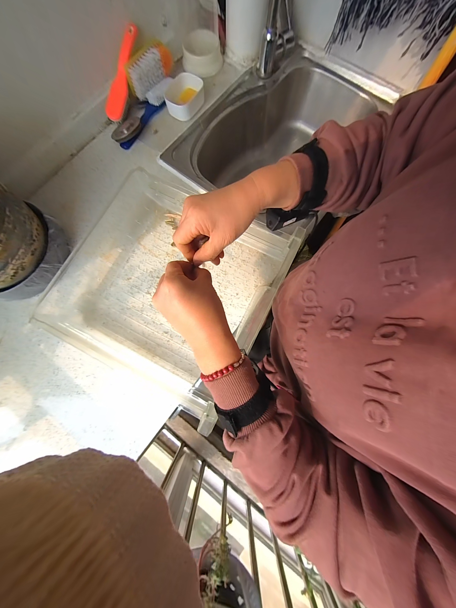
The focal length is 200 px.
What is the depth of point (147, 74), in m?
0.49
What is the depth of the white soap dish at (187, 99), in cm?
53.3
